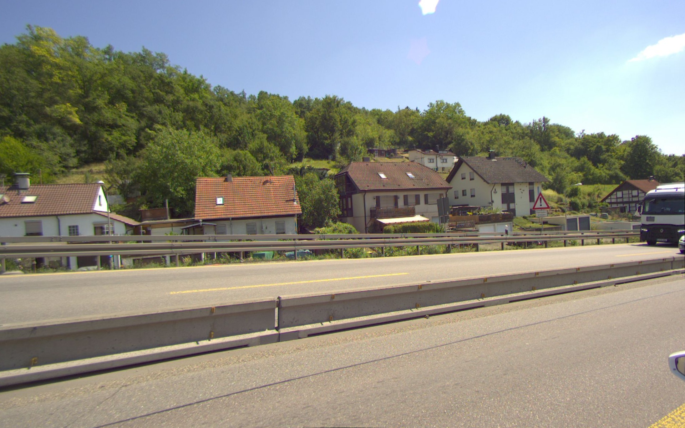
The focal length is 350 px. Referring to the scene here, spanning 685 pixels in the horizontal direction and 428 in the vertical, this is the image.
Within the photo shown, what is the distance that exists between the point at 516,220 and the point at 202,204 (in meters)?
44.4

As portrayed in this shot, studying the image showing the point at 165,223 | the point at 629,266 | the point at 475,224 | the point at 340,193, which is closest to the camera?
the point at 629,266

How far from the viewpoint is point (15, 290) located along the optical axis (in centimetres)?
651

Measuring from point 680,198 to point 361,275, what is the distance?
26.5 metres

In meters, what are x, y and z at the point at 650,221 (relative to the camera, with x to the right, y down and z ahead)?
(20.51, 0.33, 23.62)

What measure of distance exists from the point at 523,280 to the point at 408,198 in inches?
1425

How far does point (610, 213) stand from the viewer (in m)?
66.3

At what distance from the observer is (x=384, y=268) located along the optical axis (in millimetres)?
10404

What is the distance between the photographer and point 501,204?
57.8 meters

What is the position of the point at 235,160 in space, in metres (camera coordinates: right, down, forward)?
(-14.62, -7.19, 46.86)

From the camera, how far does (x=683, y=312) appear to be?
18.8 ft

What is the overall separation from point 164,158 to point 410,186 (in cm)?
2979

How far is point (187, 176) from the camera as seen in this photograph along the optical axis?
143 ft

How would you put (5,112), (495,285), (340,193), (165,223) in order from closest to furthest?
(495,285)
(165,223)
(340,193)
(5,112)

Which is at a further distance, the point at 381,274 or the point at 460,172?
the point at 460,172

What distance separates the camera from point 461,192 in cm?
6206

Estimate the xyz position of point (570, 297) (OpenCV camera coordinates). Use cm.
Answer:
(420, 145, 654)

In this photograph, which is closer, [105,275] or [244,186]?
[105,275]

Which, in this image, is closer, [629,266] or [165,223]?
[629,266]

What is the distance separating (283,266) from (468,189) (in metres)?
55.1

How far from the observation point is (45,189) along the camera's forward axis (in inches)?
1308

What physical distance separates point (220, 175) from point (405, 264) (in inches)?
1291

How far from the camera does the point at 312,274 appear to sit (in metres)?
8.95
